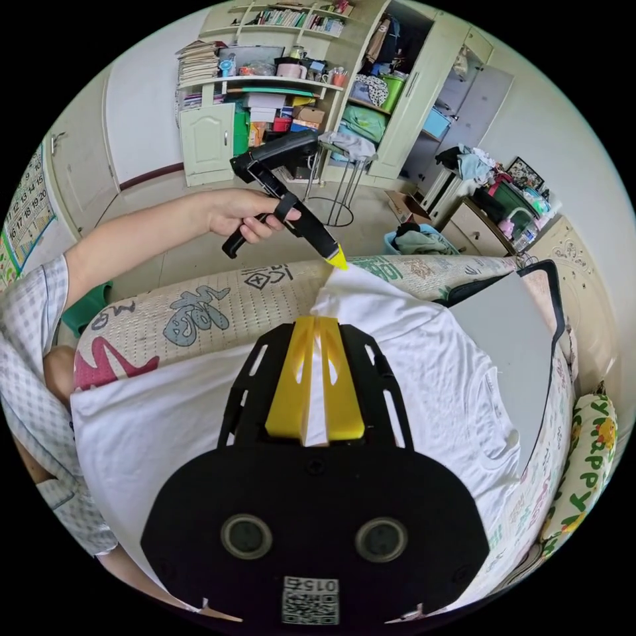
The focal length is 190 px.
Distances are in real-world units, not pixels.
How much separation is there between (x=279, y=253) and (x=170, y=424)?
40.77 inches

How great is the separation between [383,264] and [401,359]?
21.3cm

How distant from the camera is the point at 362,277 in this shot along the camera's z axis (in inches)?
11.68

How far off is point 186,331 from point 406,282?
38.5 cm

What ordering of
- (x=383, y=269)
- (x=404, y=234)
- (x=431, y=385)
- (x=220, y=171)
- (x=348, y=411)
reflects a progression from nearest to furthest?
(x=348, y=411) → (x=431, y=385) → (x=383, y=269) → (x=404, y=234) → (x=220, y=171)

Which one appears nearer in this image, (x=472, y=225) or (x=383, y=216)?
(x=472, y=225)

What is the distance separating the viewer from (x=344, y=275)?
0.945 ft

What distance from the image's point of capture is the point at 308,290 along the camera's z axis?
277 millimetres

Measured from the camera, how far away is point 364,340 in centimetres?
9.9

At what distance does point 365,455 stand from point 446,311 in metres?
0.331

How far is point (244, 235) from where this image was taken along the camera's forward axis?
0.715 feet

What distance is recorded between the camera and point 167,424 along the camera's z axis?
0.138 meters

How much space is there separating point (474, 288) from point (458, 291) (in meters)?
0.103

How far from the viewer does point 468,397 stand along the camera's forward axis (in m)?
0.231

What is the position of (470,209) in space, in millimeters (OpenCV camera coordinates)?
(1226, -924, 1043)

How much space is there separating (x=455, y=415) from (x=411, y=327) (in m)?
0.151

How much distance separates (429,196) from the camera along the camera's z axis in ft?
4.579

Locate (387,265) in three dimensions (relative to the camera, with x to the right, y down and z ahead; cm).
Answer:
(14.4, -12.2, 36.6)

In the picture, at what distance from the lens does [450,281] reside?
40.8 centimetres

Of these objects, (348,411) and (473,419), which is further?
(473,419)

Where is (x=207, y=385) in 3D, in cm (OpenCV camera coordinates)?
(-11.8, 6.5, 17.2)

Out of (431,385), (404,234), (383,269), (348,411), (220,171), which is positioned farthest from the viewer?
(220,171)
